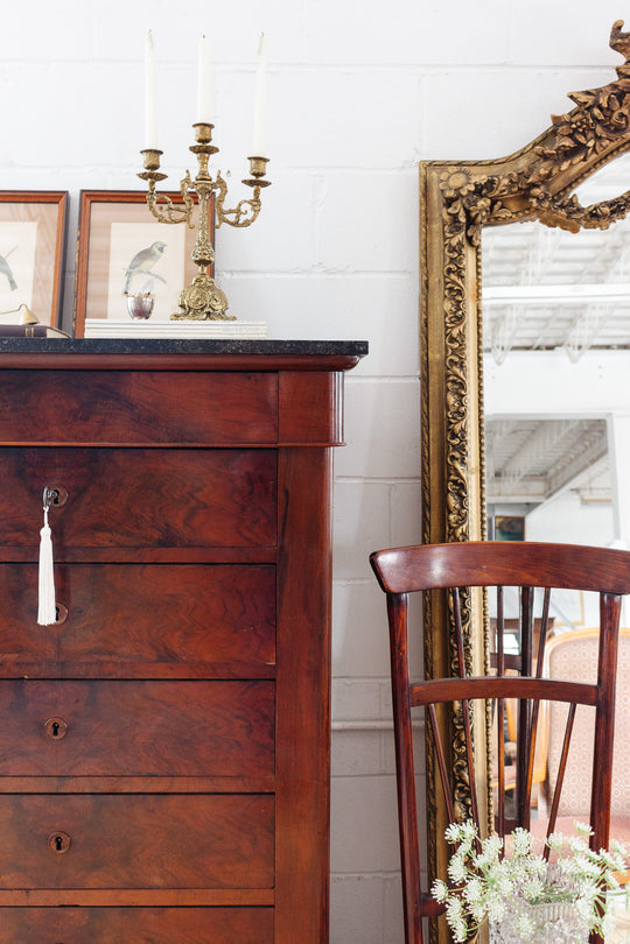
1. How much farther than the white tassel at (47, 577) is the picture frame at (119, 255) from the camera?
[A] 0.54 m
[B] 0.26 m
[A]
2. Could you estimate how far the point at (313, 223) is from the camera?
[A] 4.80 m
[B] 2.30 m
[B]
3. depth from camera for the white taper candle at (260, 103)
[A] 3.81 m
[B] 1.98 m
[B]
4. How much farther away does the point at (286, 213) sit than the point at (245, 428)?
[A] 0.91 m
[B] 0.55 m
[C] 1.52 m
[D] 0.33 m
[B]
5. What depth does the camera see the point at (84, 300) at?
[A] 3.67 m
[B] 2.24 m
[B]
